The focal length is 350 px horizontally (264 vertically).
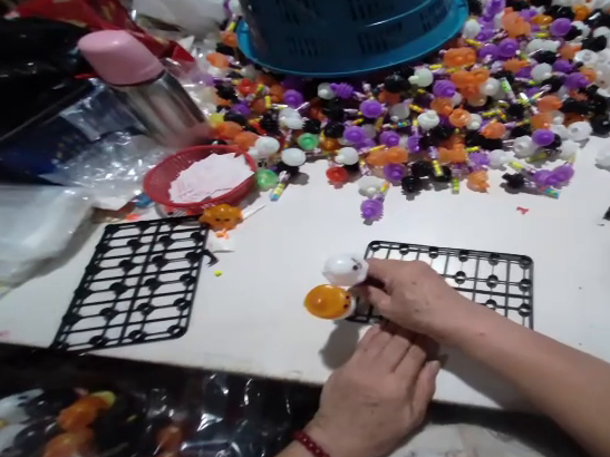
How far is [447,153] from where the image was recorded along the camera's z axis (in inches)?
18.33

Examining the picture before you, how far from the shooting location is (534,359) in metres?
0.24

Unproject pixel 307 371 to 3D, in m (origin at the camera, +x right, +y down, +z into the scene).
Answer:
(0.008, 0.189, 0.383)

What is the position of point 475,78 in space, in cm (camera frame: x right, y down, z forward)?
(24.0, -29.1, 44.6)

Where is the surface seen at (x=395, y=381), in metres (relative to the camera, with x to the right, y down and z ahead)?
(0.081, 0.180, 0.316)

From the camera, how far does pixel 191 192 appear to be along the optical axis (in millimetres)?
553

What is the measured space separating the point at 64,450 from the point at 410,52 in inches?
29.73

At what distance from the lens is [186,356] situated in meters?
0.43

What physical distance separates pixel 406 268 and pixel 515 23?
0.54m

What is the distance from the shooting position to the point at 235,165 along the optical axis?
0.54m

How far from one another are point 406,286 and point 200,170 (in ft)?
1.28

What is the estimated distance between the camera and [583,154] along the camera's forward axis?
0.45 meters

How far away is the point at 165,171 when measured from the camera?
569 millimetres

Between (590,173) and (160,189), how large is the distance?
24.35 inches

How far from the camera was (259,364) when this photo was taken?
400 millimetres

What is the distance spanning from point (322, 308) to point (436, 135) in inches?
14.09

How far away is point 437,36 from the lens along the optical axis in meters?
0.47
